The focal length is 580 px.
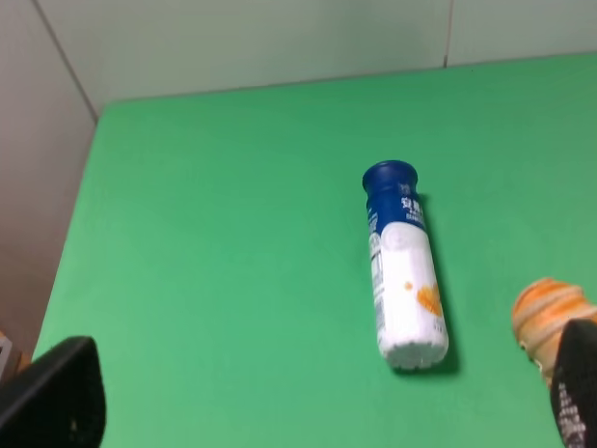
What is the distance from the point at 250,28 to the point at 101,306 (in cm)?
34.6

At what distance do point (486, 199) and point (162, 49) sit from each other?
0.400 m

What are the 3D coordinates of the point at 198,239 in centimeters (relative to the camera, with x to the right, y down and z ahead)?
(-9.3, 1.5, 54.3)

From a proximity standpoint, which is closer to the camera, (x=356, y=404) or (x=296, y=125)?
(x=356, y=404)

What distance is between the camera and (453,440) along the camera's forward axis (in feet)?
1.213

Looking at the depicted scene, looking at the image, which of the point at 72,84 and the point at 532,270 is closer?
the point at 532,270

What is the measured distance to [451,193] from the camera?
535 millimetres

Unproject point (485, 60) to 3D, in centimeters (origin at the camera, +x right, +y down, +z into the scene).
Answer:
(21.5, -18.8, 67.8)

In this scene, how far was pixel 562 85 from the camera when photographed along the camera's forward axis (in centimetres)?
63.3

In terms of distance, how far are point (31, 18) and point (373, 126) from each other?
38.4 cm

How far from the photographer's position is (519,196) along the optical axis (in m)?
0.516

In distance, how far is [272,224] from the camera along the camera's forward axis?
0.543 metres

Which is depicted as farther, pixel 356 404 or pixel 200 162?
pixel 200 162

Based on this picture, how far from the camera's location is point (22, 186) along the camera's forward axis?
2.474 feet

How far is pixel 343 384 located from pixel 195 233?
21.6cm

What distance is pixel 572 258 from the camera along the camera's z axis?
45.9 cm

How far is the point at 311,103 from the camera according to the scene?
2.216 feet

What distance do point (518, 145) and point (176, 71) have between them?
15.52 inches

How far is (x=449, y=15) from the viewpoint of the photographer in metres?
0.639

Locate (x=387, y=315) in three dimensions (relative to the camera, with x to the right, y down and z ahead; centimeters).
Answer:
(6.3, 6.4, 41.5)

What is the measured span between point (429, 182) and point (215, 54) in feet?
0.984
